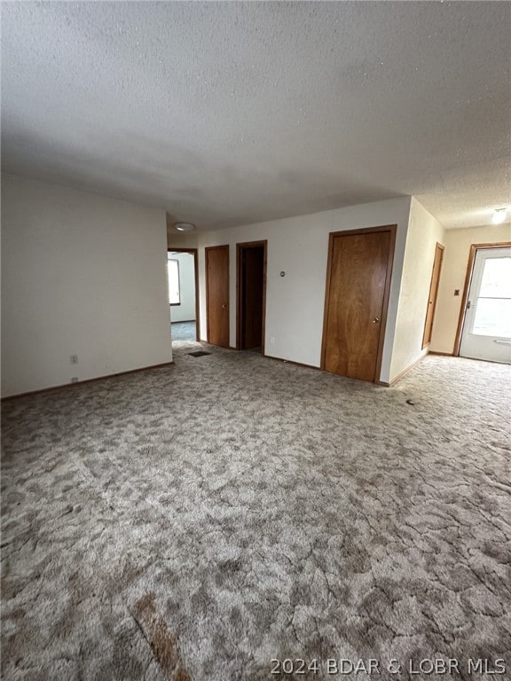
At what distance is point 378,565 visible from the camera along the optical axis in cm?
141

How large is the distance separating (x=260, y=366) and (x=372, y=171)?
3.07 m

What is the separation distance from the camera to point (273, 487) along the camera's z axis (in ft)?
6.34

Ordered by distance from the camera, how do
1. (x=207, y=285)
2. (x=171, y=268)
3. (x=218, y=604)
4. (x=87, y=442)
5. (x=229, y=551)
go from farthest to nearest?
(x=171, y=268), (x=207, y=285), (x=87, y=442), (x=229, y=551), (x=218, y=604)

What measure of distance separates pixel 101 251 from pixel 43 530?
126 inches

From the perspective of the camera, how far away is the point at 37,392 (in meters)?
3.35

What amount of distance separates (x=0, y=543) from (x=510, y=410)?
181 inches

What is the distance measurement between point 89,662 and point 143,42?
257cm

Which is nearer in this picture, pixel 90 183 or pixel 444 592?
pixel 444 592

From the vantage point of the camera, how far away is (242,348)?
580 cm

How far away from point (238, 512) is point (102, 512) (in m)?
0.82

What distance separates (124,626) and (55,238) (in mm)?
3688

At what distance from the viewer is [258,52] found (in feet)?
4.33

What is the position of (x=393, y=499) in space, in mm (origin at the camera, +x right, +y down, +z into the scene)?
(907, 1047, 1838)

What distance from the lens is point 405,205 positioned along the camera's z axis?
11.1 ft

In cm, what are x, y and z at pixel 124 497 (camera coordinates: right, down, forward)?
(-85, 102, 181)

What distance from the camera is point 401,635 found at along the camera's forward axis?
3.70 feet

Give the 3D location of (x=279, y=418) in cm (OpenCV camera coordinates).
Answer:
(24, 81, 290)

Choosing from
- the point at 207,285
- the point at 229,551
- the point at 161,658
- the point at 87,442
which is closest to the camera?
the point at 161,658

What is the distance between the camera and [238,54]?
1335 millimetres

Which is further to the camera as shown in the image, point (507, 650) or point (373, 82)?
point (373, 82)

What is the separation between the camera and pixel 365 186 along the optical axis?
3047 millimetres

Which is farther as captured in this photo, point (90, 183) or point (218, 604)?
point (90, 183)
